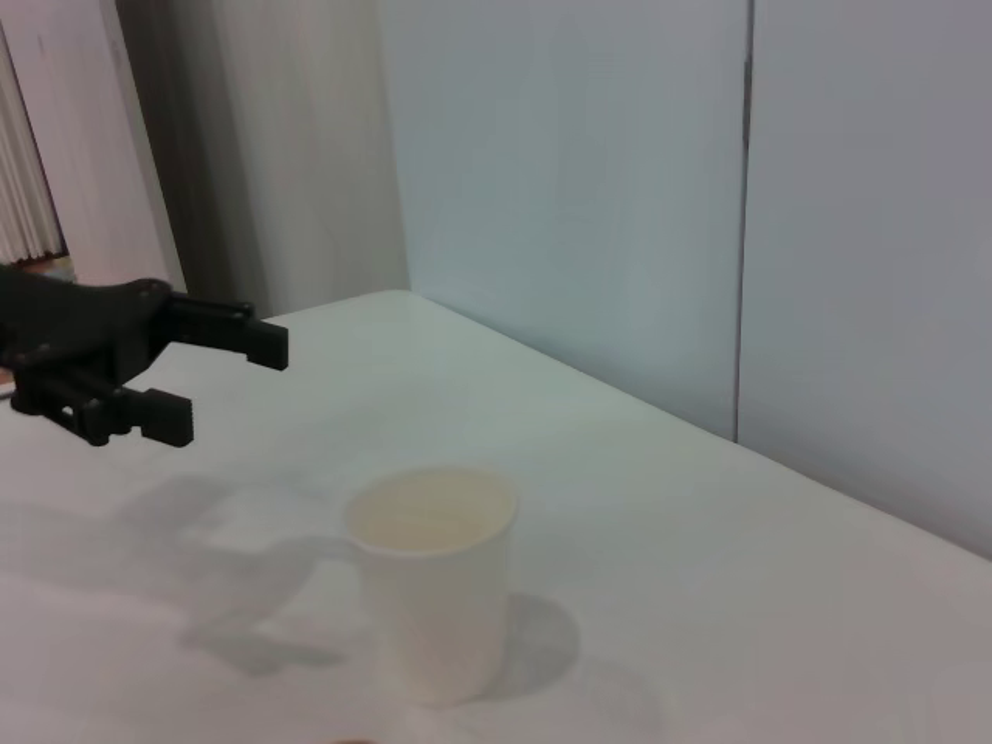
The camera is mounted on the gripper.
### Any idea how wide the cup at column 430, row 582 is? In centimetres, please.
6.0

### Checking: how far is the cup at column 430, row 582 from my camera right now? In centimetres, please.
36.8

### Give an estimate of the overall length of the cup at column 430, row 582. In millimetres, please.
99

